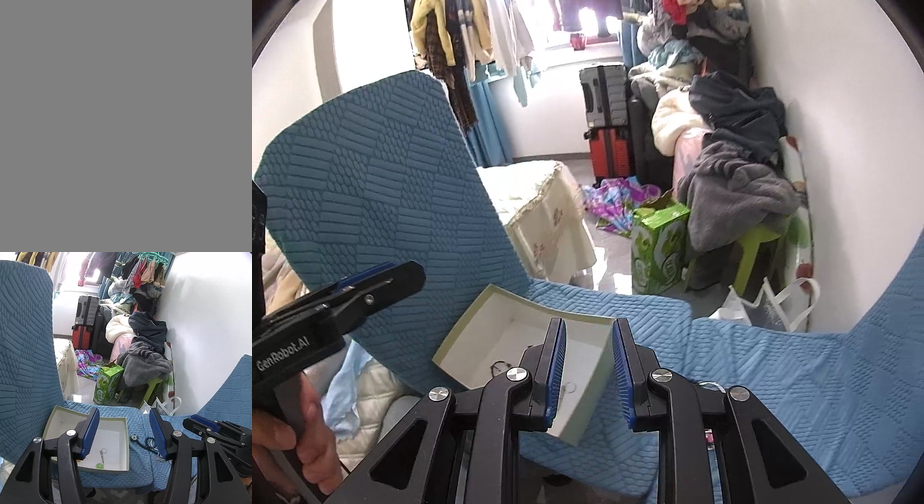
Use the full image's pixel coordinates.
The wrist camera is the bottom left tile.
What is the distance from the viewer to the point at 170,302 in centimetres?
109.1

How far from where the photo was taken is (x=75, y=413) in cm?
35.0

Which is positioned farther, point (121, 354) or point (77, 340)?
point (77, 340)

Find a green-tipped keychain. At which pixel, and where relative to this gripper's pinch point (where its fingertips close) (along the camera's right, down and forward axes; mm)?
[100,465], offset (-82, 250, 174)

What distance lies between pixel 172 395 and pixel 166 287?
1350mm

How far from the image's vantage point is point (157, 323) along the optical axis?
3.534 ft

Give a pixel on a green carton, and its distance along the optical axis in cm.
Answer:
(107, 385), 87.4 cm

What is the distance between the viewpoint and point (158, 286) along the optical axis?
0.924 meters

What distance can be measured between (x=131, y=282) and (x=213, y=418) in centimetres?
125.6

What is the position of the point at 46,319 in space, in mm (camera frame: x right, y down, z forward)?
(-213, -158, 237)

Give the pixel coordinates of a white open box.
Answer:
[123, 448]

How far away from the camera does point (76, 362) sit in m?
0.764

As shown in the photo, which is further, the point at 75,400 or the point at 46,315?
the point at 75,400

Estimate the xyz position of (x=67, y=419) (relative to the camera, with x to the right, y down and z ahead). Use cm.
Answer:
(-21.5, 15.2, 37.9)

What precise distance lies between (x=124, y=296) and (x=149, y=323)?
575 mm

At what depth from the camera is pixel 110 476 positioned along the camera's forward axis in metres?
0.288

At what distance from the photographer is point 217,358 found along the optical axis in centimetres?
58.3

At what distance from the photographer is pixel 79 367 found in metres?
1.290

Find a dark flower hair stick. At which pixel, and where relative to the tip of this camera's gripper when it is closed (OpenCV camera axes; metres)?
(138, 442), offset (0.053, 0.214, 0.286)

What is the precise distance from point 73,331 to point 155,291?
118.8 centimetres

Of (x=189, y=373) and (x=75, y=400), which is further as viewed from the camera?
(x=75, y=400)
